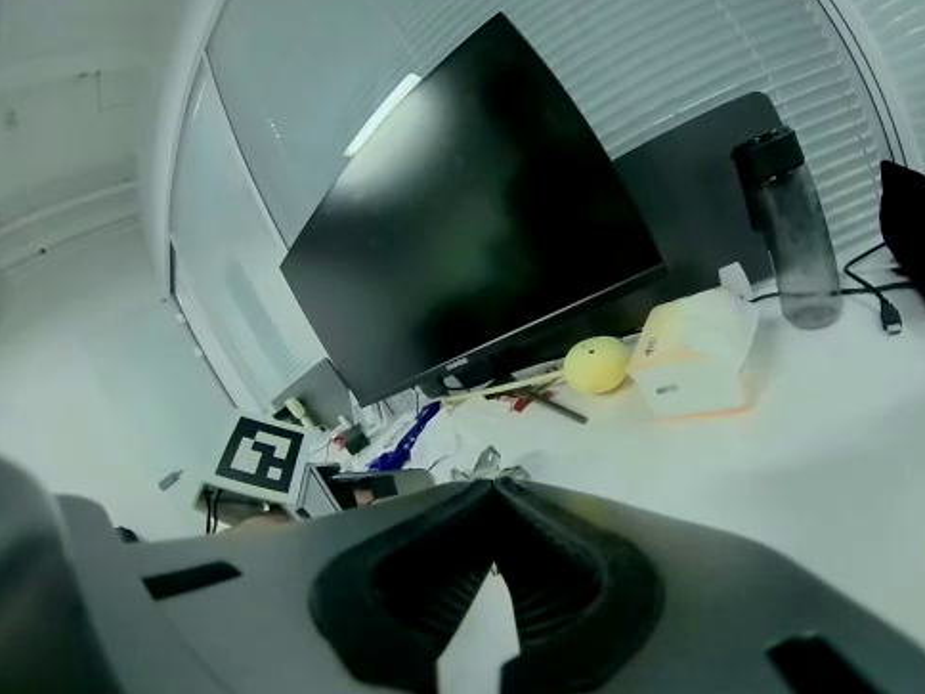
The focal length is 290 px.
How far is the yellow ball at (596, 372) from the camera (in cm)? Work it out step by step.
True size ≈ 7.1 cm
Endpoints: (596, 337), (596, 394)
Size in the image = 394 - 337 = 57 px
Depth = focal length * true size / size in the image = 290 * 7.1 / 57 = 36.1 cm
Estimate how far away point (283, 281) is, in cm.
88.1
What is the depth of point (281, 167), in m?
0.629
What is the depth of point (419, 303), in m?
0.416
